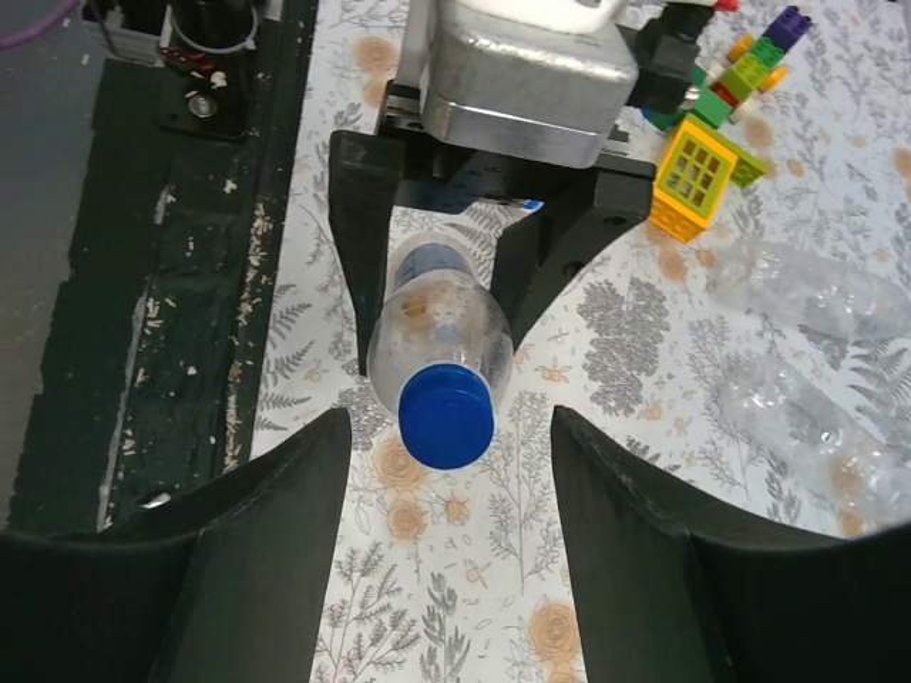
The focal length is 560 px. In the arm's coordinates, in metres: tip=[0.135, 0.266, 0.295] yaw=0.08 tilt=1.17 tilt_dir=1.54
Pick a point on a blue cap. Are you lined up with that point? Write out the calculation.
Blue cap: pixel (444, 404)
Spot straight below the gripper: (431, 431)
Error right in the image ≈ 0.003 m
Error up in the image ≈ 0.008 m
Image right, in the arm's axes = (cos(yaw), sin(yaw)) = (cos(0.08), sin(0.08)) = (0.997, 0.080)
Image up, in the arm's axes = (-sin(yaw), cos(yaw)) = (-0.080, 0.997)
Move = error right × image right + error up × image up = 0.003 × (0.997, 0.080) + 0.008 × (-0.080, 0.997) = (0.002, 0.008) m
New position = tip + move = (0.135, 0.266) + (0.002, 0.008) = (0.137, 0.274) m
Length of the move = √(0.002² + 0.008²) = 0.008 m
Lined up (within 0.02 m)? 0.008 < 0.02, so yes
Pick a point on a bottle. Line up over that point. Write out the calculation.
Bottle: pixel (441, 342)
Spot straight below the gripper: (431, 431)
Error right in the image ≈ 0.007 m
Error up in the image ≈ 0.035 m
Image right, in the arm's axes = (cos(yaw), sin(yaw)) = (cos(0.08), sin(0.08)) = (0.997, 0.080)
Image up, in the arm's axes = (-sin(yaw), cos(yaw)) = (-0.080, 0.997)
Move = error right × image right + error up × image up = 0.007 × (0.997, 0.080) + 0.035 × (-0.080, 0.997) = (0.004, 0.035) m
New position = tip + move = (0.135, 0.266) + (0.004, 0.035) = (0.139, 0.301) m
Length of the move = √(0.004² + 0.035²) = 0.035 m
Lined up before moving (within 0.02 m)? 0.035 ≥ 0.02, so no
